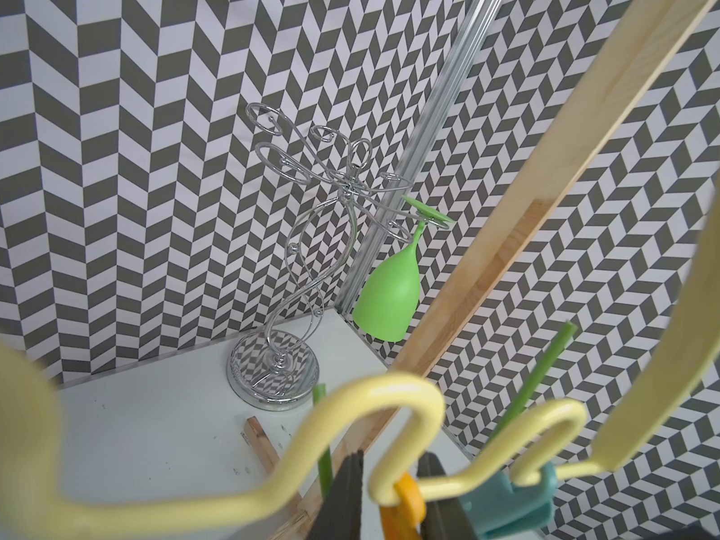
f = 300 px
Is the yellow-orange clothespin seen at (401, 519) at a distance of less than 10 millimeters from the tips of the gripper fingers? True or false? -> false
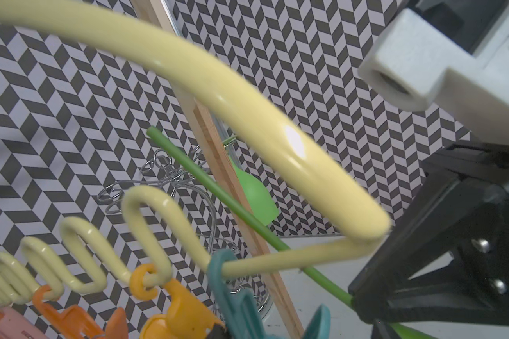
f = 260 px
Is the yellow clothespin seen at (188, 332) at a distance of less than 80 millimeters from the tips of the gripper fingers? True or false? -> true
